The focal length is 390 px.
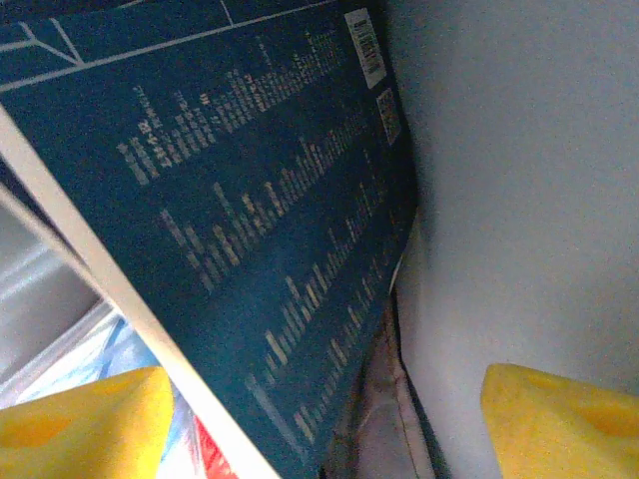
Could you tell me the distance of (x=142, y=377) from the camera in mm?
83

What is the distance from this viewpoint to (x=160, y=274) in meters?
0.083

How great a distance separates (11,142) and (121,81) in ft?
0.079

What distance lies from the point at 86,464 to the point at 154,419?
0.077 ft

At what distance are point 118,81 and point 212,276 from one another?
0.046 m

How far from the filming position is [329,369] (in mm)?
130

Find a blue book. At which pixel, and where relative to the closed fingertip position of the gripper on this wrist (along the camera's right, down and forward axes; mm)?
(231, 230), offset (-24, -37, 7)

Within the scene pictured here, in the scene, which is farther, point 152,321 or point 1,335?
point 1,335

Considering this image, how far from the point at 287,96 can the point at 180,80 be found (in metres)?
0.042

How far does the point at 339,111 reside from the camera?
6.06 inches

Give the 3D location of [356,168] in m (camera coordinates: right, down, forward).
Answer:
(0.015, -0.029, 0.161)

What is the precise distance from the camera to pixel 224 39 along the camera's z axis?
0.342 feet

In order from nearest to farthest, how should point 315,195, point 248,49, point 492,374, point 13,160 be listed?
point 13,160 → point 492,374 → point 248,49 → point 315,195

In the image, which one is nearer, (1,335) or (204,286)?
(204,286)

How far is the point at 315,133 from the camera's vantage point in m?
0.138

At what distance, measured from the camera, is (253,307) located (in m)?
0.104

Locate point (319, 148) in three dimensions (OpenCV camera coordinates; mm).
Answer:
(0, -32, 139)

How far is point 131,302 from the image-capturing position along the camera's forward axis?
7.9 cm
